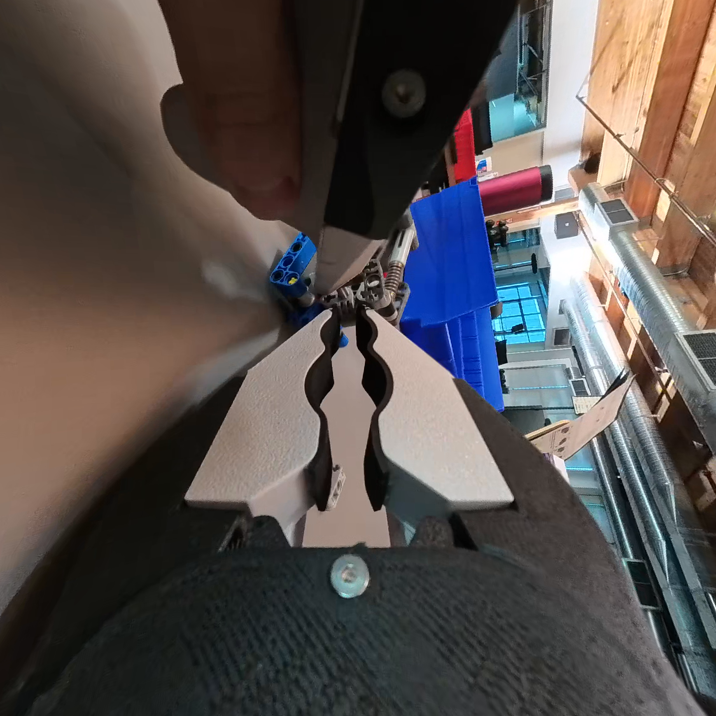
### depth of the surface at (670, 325)
No need to be exact.
3.5 meters

### depth of the surface at (709, 171)
No need to be exact.
3.5 meters

### depth of the surface at (705, 560)
No need to be exact.
4.1 meters

### depth of the surface at (153, 237)
No need to be exact.
0.1 meters

